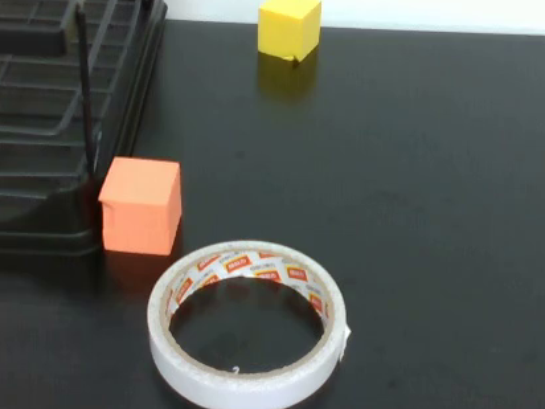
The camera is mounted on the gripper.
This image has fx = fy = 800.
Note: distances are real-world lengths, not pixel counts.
* **distance pixel (255, 118) to pixel (257, 220):** 10.5 centimetres
* **distance pixel (16, 368) to pixel (102, 179):** 11.5 centimetres
* **distance pixel (397, 346) to pixel (214, 187):** 15.6 centimetres
* **farther object (pixel (16, 368) | pixel (255, 118)):** Pixel (255, 118)
